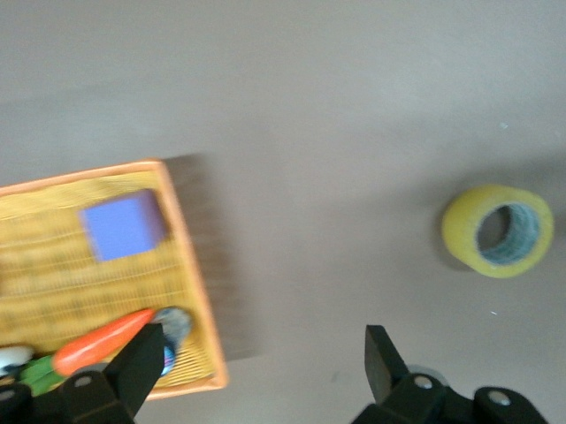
What's the range from the camera to pixel (x=99, y=68) (centimeters)?
=> Its depth is about 39.1 centimeters.
Tell me how far into the scene pixel (x=223, y=89) sits, measured from the camera. (in centimeters)
=> Pixel (x=223, y=89) sits about 40.1 centimeters away.
Can you tell how far pixel (x=356, y=146) is from the camera (centimeters)?
=> Depth: 42.1 centimeters.
If you measured straight from pixel (x=81, y=155) to pixel (x=223, y=89) with a ruler, what would you get (centimeters)?
=> 18.9 centimeters or so.
What is the Euclidean distance between pixel (x=213, y=72) and pixel (x=356, y=146) (centimeters)?
=> 19.1 centimeters
How far does pixel (x=213, y=72) lie from the point of view of this shot (centimeters)?
=> It's 39.6 centimeters away.
